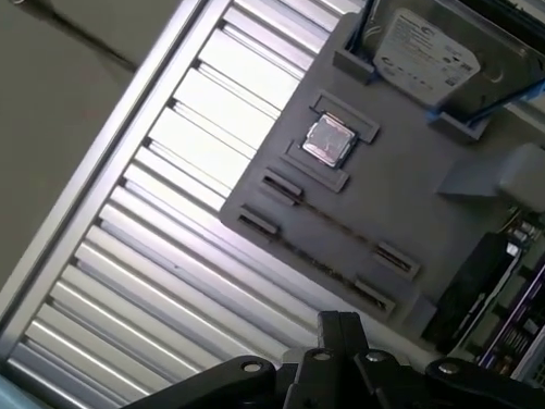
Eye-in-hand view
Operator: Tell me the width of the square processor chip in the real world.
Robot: 1.4 in
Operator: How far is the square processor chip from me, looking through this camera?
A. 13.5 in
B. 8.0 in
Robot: A
